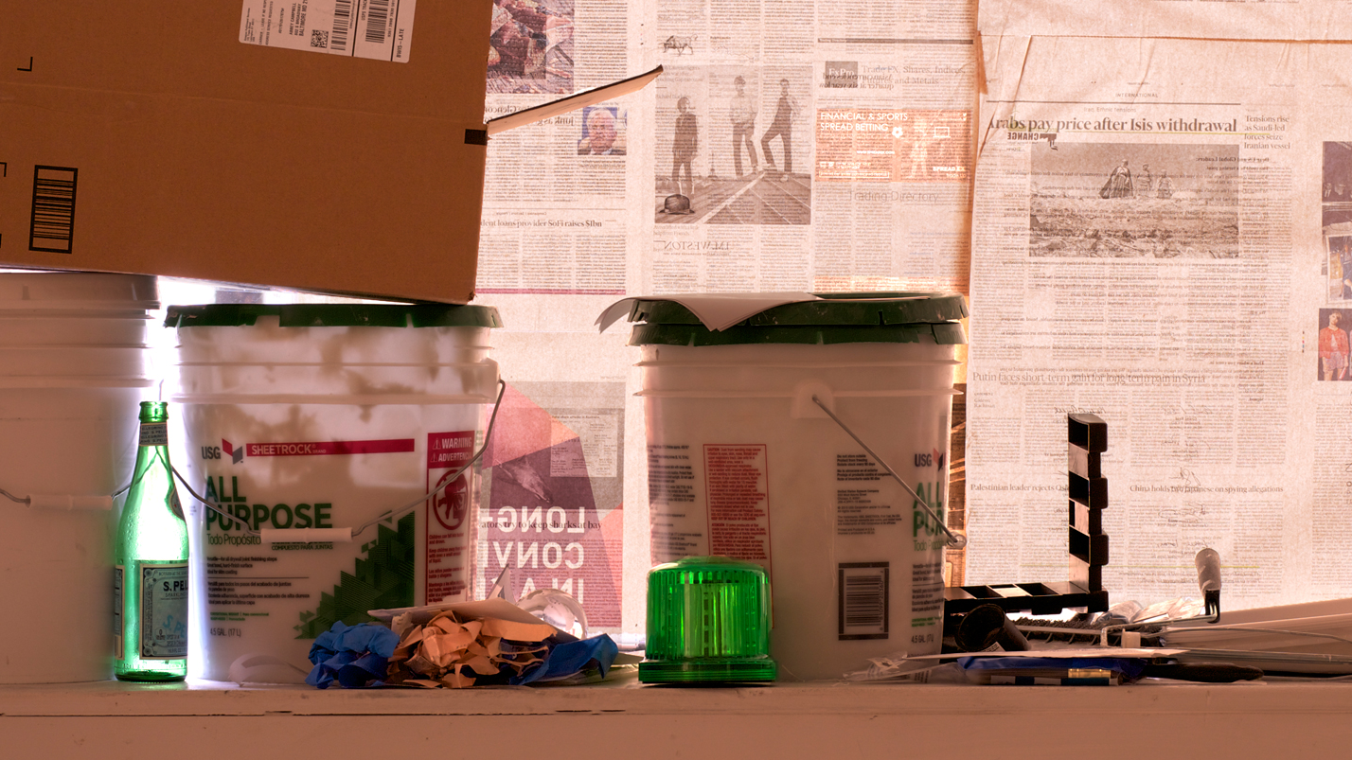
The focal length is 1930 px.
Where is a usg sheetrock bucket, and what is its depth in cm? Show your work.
Position in the image: (806, 463)
Edge pixels: (756, 314), (880, 654)
Apparent size = √((880 - 756)² + (654 - 314)²) = 362 px
True size ≈ 33.1 cm
Distance from the camera = focal length · true size / apparent size = 1930 · 33.1 / 362 = 176.5 cm
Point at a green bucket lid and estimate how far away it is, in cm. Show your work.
Position in the image: (811, 320)
Edge pixels: (633, 330), (968, 314)
Apparent size = √((968 - 633)² + (330 - 314)²) = 335 px
True size ≈ 30.6 cm
Distance from the camera = focal length · true size / apparent size = 1930 · 30.6 / 335 = 176.3 cm
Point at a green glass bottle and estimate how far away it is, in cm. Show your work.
Position in the image: (151, 563)
Edge pixels: (148, 680), (154, 405)
Apparent size = √((154 - 148)² + (680 - 405)²) = 275 px
True size ≈ 25.4 cm
Distance from the camera = focal length · true size / apparent size = 1930 · 25.4 / 275 = 178.3 cm
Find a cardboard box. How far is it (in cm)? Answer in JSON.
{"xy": [204, 108], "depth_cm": 170.0}
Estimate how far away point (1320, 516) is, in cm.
229.5
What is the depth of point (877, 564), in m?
1.750
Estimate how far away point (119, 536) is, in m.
1.782
